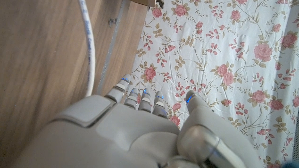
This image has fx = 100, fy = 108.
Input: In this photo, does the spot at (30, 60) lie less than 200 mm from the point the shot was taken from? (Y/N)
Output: Y
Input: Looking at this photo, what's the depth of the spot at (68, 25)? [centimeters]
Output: 12.4 cm
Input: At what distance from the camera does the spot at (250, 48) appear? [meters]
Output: 0.516 m
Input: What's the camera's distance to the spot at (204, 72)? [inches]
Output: 20.3 in
